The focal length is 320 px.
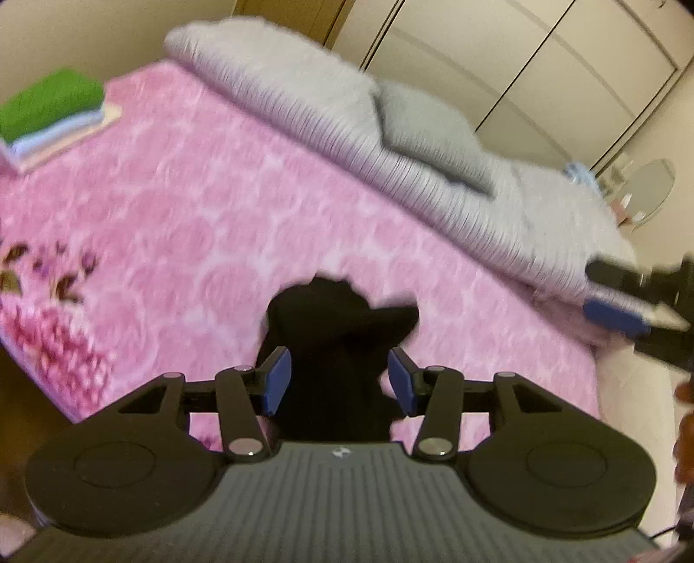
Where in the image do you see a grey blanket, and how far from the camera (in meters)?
(347, 108), 0.874 meters

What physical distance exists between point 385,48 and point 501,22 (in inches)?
31.39

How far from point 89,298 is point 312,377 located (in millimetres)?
388

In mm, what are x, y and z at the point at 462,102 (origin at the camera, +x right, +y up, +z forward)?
(816, 1153, 1800)

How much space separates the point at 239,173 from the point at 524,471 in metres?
0.773

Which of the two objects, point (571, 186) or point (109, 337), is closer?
point (109, 337)

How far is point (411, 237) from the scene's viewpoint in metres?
0.835

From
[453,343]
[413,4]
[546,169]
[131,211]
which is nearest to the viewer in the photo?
[131,211]

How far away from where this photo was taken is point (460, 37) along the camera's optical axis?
1488 millimetres

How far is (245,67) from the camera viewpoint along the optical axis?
79.2 centimetres

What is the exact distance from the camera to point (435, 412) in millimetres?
74

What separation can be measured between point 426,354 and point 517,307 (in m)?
0.418

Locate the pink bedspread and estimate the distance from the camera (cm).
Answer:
(182, 225), 57.4 cm

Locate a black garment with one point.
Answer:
(338, 341)

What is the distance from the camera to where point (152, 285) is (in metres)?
0.481

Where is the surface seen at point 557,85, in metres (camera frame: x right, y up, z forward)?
(1.388, 1.215, 1.422)

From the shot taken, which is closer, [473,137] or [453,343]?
[453,343]

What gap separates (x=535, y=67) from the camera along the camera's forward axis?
1.412 metres

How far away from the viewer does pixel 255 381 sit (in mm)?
98

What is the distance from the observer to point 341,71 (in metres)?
1.023
